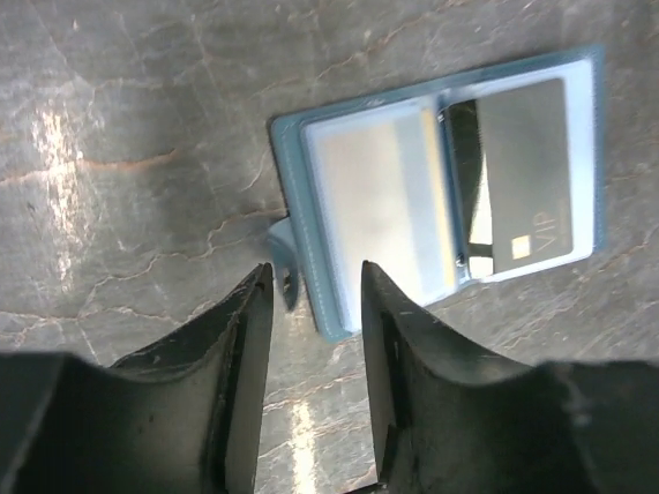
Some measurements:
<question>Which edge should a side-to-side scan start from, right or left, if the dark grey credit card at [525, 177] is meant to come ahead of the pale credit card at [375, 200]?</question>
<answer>right</answer>
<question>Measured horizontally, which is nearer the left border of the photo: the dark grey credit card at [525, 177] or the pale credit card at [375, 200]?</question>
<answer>the pale credit card</answer>
